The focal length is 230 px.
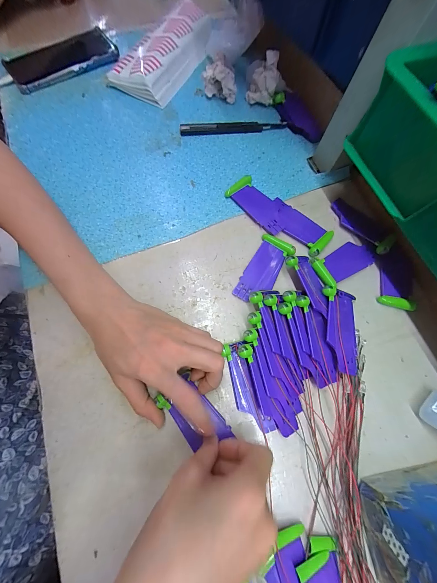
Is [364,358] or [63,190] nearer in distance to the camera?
[364,358]

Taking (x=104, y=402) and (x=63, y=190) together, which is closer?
(x=104, y=402)

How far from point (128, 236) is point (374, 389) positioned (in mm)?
327

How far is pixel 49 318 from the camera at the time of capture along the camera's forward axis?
0.807 feet

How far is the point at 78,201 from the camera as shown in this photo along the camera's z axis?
29.2cm

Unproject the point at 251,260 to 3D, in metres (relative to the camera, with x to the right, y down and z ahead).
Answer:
(0.040, -0.038, 0.279)

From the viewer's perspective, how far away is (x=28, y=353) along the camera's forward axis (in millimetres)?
352

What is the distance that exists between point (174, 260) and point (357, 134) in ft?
0.79

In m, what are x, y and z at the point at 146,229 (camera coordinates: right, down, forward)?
(-0.091, -0.079, 0.286)

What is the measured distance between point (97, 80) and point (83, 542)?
57.8 centimetres

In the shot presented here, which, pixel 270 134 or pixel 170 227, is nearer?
pixel 170 227

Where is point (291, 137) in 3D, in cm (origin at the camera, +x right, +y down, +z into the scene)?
(11.1, -23.3, 34.4)

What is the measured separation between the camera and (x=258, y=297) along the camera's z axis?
9.47 inches

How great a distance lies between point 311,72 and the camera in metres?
0.32

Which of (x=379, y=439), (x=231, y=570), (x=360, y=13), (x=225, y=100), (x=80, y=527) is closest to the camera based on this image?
(x=231, y=570)

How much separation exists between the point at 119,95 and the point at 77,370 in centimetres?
40.9

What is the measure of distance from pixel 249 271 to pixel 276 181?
14.5cm

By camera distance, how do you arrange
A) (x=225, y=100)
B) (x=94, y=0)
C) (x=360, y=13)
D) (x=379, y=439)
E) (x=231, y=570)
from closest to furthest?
(x=231, y=570) < (x=379, y=439) < (x=360, y=13) < (x=225, y=100) < (x=94, y=0)

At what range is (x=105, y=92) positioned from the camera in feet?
1.18

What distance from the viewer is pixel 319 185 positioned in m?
0.32

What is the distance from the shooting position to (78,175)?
0.31 metres

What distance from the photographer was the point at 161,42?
0.36 metres

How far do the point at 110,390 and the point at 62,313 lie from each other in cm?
10.2
